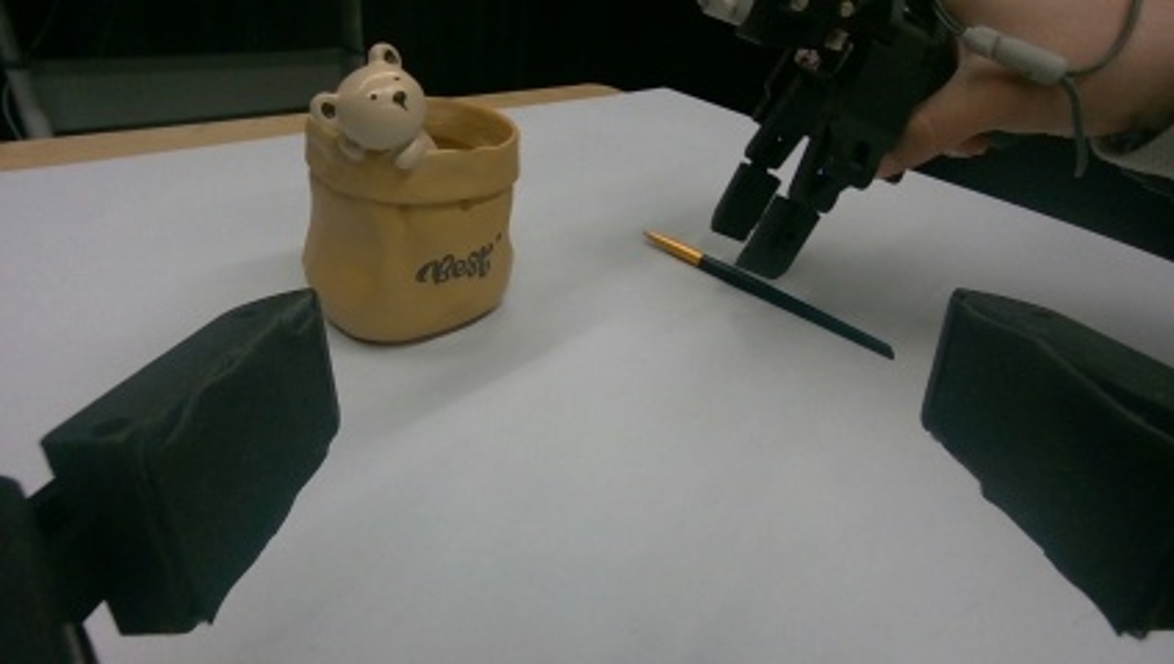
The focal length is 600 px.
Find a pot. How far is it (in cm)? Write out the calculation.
Location: (408, 231)
Opposite edges: (408, 342), (414, 79)
Apparent size = sqrt((414 - 408)**2 + (342 - 79)**2) = 263 px
True size ~ 9.8 cm
Depth = focal length * true size / apparent size = 600 * 9.8 / 263 = 22.4 cm
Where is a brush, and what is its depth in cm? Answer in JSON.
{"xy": [773, 294], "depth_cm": 31.7}
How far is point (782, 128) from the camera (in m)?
0.306
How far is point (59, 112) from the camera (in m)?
1.327
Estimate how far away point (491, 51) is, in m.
2.523
